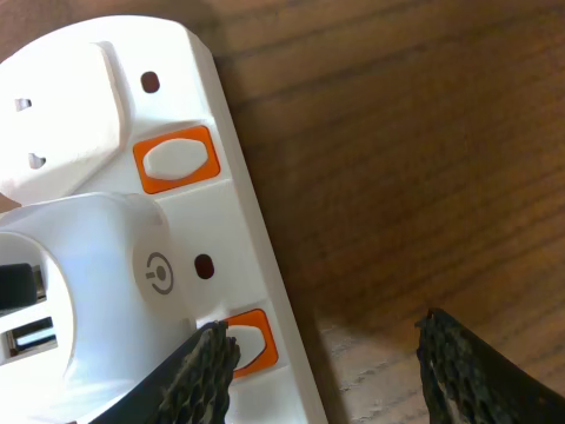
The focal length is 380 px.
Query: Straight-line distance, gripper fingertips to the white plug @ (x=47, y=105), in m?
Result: 0.10 meters
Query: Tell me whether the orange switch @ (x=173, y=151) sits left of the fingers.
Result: yes
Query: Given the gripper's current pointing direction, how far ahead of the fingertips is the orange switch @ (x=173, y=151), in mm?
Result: 32 millimeters
